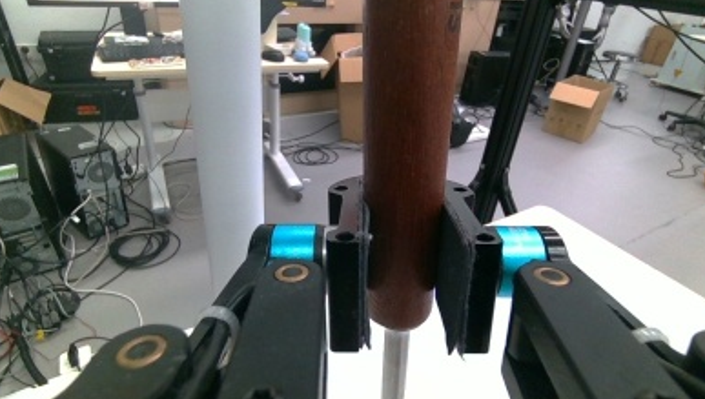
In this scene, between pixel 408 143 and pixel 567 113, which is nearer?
pixel 408 143

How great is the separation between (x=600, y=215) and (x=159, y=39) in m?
2.187

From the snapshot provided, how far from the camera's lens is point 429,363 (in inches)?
17.28

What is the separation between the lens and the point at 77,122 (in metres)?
2.390

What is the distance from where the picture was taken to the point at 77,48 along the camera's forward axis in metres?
2.216

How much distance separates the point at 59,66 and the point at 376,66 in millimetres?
2832

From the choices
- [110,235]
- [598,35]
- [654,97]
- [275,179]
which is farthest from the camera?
[654,97]

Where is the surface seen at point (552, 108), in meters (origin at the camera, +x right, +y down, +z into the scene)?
(1.433, -0.652, 2.782)

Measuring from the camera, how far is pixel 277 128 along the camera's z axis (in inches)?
78.94

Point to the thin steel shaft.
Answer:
(392, 372)

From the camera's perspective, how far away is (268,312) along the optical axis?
0.061 metres

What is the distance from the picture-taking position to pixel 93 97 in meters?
2.339

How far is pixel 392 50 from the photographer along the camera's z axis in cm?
7.8

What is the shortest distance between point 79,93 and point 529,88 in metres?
2.419

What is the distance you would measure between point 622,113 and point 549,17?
2823 millimetres

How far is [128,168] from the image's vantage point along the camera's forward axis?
6.276 feet

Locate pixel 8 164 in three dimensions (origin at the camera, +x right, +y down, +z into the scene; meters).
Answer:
(-1.086, -0.110, 1.254)

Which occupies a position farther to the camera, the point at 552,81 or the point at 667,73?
the point at 667,73
